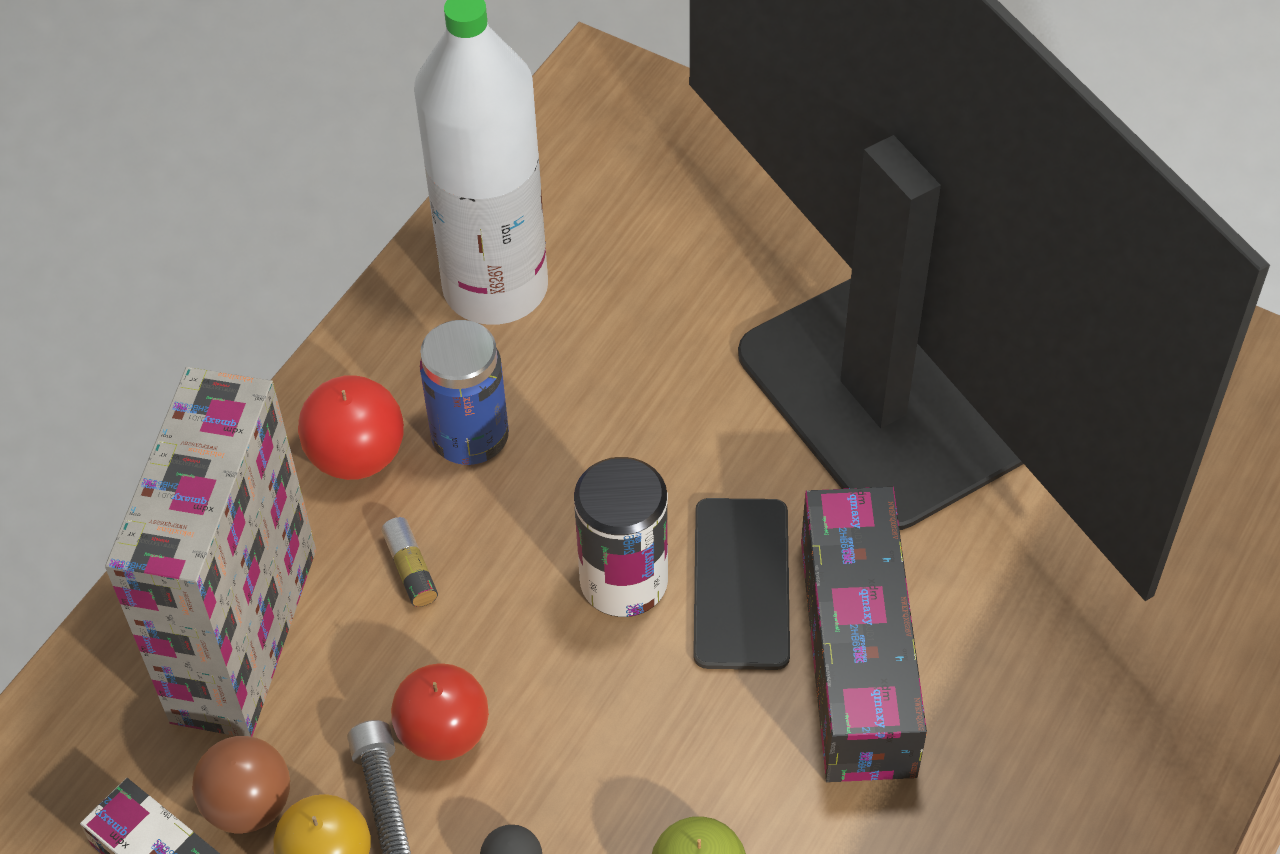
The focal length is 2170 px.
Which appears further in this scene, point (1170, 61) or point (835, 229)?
point (1170, 61)

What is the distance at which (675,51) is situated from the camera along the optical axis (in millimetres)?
2804

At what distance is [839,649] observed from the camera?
4.949ft

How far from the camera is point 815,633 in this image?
1558 millimetres

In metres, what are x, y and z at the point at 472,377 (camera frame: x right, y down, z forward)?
(-0.124, -0.036, 1.598)

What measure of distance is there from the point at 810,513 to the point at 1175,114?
135.7 centimetres

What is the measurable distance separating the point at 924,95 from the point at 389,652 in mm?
559

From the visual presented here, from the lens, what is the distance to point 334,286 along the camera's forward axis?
101.84 inches

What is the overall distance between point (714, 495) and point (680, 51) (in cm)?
125.5

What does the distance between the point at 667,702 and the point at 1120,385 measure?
407mm

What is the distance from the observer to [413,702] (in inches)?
59.19

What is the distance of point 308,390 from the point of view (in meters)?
1.734

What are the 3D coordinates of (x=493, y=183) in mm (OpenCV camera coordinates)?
(-110, -183, 1631)

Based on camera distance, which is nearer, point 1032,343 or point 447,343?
point 1032,343

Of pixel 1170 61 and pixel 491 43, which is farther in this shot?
pixel 1170 61

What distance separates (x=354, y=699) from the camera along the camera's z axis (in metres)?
1.573

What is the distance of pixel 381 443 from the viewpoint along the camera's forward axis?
5.378 feet
